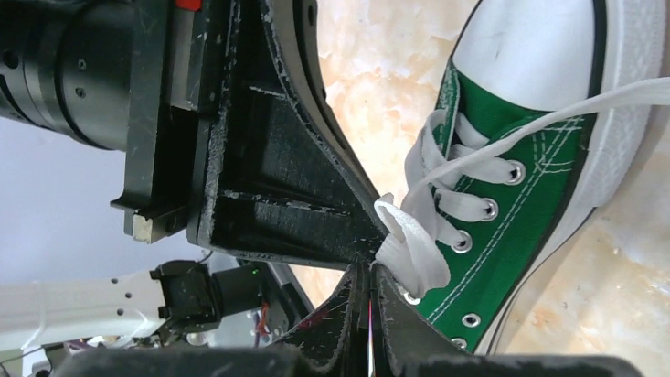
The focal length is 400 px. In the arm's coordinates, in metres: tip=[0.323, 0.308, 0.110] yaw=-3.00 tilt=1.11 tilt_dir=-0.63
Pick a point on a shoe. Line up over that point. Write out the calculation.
Shoe: pixel (523, 151)
Going straight down, the gripper lands at: (522, 236)
Error right in the picture ≈ 0.031 m
Error up in the picture ≈ 0.045 m
Picture right, in the arm's axes = (cos(yaw), sin(yaw)) = (cos(-3.00), sin(-3.00)) = (-0.990, -0.141)
Picture up, in the arm's axes = (-sin(yaw), cos(yaw)) = (0.141, -0.990)
Move = error right * picture right + error up * picture up = 0.031 * (-0.990, -0.141) + 0.045 * (0.141, -0.990) = (-0.024, -0.049) m
Target = tip + move = (0.323, 0.308) + (-0.024, -0.049) = (0.299, 0.259) m
Length of the move = sqrt((-0.024)^2 + (-0.049)^2) = 0.055 m
Lined up already (within 0.02 m)? 0.055 >= 0.02, so no
